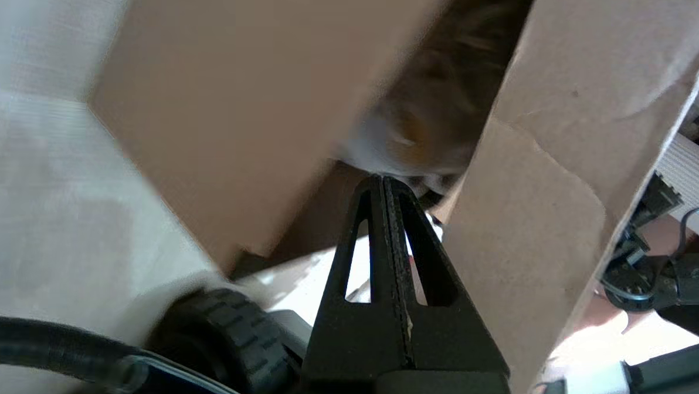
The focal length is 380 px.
How far is it from the point at column 116, row 287 over to the base wheel @ column 225, row 335? [metres]

0.10

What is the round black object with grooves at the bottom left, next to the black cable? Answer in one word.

Wheel

Kindly provide the distance between the point at column 114, row 166 and the point at column 12, row 37. [metres]

0.09

Need to know the nearer one: the point at column 133, row 139 or the base wheel @ column 225, row 335.

point at column 133, row 139

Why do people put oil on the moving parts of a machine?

Oil reduces friction, so the parts move smoothly and wear out more slowly.

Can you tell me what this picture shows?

A black, tapered gripper points toward an open cardboard box with blurry items inside, with a treaded wheel and a black cable at the lower left and more dark equipment at the right.

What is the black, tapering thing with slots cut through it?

It is the robot's gripper, or the gripper's fingers held together.

